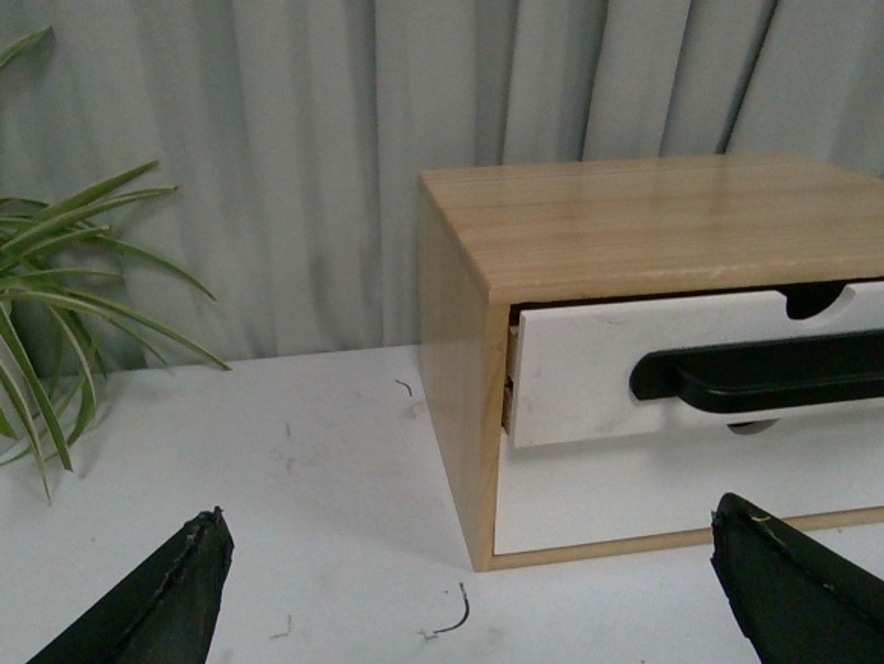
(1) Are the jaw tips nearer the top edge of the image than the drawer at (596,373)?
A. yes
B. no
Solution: B
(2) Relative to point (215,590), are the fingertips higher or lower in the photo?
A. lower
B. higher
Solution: B
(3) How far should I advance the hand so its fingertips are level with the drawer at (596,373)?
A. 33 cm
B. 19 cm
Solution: B
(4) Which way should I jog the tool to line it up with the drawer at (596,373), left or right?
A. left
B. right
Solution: B
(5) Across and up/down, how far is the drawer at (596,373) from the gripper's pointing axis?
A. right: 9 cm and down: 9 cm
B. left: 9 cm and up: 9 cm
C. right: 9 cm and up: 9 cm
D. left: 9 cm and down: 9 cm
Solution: A
